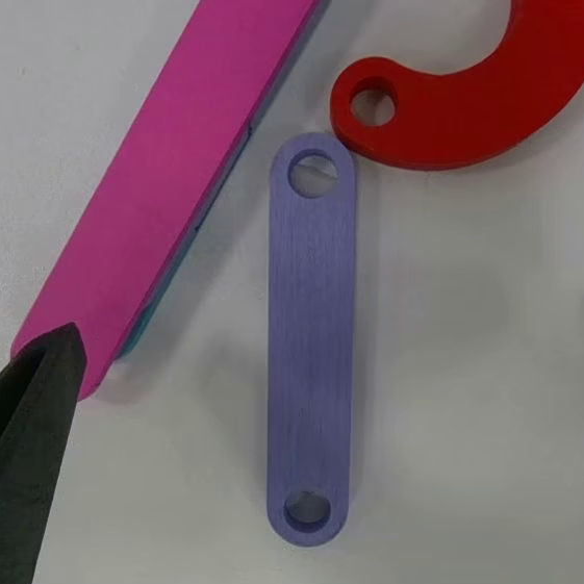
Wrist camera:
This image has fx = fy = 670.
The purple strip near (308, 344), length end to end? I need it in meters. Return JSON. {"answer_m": 0.089}
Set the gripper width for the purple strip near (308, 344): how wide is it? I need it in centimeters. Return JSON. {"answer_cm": 1.9}
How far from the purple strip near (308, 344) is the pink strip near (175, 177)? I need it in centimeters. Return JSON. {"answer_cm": 4.4}
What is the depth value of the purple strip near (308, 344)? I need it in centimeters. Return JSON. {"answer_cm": 14.6}
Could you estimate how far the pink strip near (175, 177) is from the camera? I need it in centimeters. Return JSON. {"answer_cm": 13.7}
